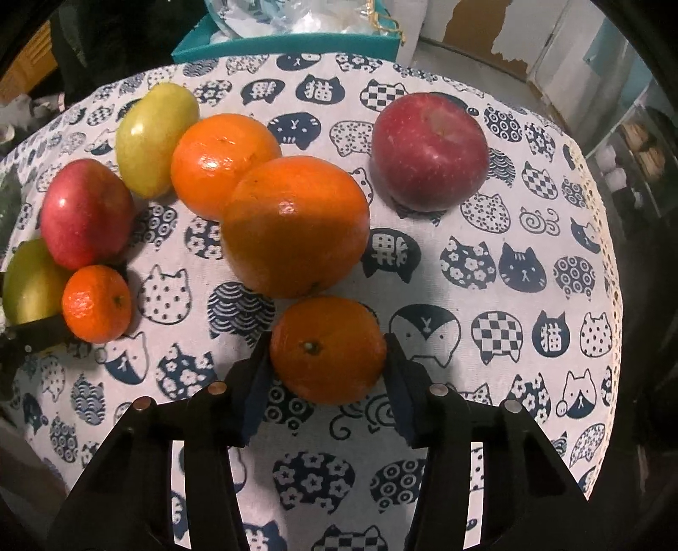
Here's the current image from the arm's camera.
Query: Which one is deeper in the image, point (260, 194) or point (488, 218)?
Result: Point (488, 218)
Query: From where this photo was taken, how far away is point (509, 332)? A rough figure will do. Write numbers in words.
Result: Thirteen centimetres
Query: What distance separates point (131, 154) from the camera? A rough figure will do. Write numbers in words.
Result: Eleven centimetres
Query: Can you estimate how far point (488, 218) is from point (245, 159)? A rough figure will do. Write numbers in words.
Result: Sixteen centimetres
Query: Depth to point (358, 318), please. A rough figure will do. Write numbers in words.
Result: Nine centimetres
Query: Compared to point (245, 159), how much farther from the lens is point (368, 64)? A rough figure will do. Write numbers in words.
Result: Six centimetres
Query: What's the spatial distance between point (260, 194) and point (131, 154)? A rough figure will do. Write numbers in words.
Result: Ten centimetres
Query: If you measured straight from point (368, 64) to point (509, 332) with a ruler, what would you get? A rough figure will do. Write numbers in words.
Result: Twenty-four centimetres
